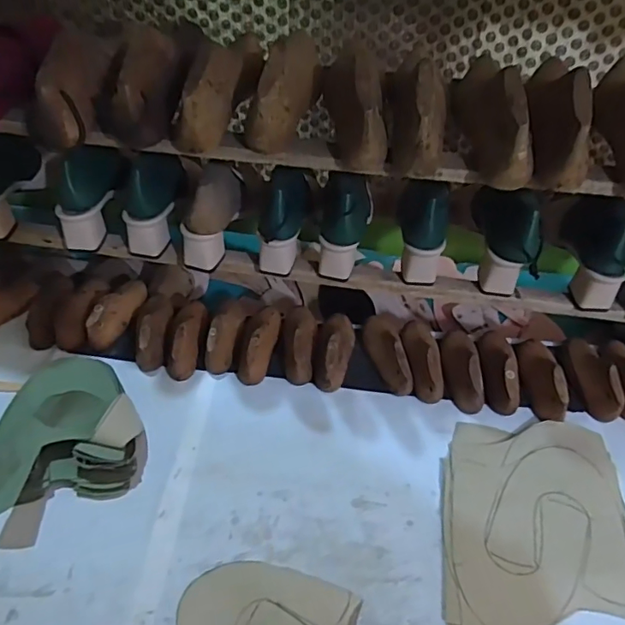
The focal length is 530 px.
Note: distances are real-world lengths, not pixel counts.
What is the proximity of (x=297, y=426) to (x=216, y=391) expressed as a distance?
130mm

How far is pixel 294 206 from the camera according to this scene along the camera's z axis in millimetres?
714

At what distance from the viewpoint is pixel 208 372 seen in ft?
2.498

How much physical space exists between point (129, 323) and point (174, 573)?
0.371 m

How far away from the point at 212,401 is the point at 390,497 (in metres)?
0.271

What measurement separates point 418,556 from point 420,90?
0.514m

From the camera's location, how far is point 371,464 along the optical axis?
26.32 inches

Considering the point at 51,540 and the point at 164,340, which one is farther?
the point at 164,340

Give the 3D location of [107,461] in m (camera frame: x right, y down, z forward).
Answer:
(-0.241, 0.175, 0.618)

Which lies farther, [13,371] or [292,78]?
[13,371]

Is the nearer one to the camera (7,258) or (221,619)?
(221,619)

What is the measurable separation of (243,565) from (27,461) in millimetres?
279

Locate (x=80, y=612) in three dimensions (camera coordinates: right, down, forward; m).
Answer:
(-0.248, 0.320, 0.561)

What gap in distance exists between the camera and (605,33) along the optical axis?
77.9 cm

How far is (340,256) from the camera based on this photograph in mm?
713

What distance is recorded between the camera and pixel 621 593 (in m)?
0.577

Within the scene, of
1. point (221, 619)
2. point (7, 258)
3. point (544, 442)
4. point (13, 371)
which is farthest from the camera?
point (7, 258)

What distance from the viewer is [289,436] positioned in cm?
69.4

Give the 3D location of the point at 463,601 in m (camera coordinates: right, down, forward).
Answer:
(0.163, 0.312, 0.569)

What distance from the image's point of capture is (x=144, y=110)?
0.577 m

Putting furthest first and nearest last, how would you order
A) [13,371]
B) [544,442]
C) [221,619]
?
[13,371] > [544,442] > [221,619]

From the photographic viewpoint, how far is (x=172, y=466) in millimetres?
668

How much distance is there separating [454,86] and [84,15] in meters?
0.612
